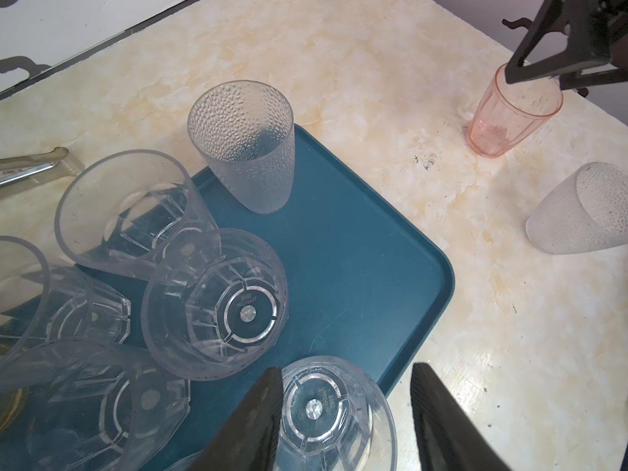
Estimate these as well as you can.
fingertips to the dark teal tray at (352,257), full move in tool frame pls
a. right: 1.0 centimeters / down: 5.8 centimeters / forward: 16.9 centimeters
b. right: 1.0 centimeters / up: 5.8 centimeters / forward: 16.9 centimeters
a. right: 1.0 centimeters / down: 5.8 centimeters / forward: 16.9 centimeters
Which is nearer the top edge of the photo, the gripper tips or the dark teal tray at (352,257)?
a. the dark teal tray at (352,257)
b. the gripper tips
a. the dark teal tray at (352,257)
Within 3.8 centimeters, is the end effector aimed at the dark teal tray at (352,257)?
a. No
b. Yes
a. No
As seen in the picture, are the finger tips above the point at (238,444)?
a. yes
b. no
a. yes
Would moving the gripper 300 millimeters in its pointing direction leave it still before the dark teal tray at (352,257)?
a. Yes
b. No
b. No
